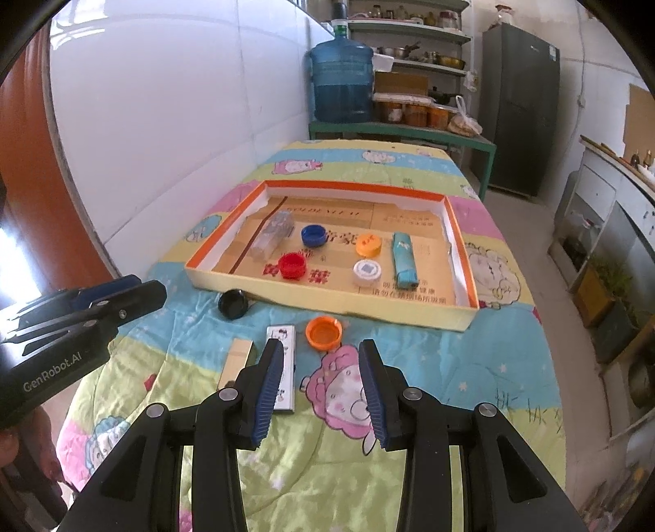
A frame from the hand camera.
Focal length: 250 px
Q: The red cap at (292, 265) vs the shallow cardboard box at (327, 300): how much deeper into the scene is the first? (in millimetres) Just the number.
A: 58
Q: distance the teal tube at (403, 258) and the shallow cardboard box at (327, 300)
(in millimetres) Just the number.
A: 102
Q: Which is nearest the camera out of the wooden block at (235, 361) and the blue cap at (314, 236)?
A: wooden block
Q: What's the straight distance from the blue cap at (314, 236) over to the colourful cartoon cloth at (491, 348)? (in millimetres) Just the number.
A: 236
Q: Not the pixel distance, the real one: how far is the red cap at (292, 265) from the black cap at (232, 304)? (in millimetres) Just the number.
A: 81
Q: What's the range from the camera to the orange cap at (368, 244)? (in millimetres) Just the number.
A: 283
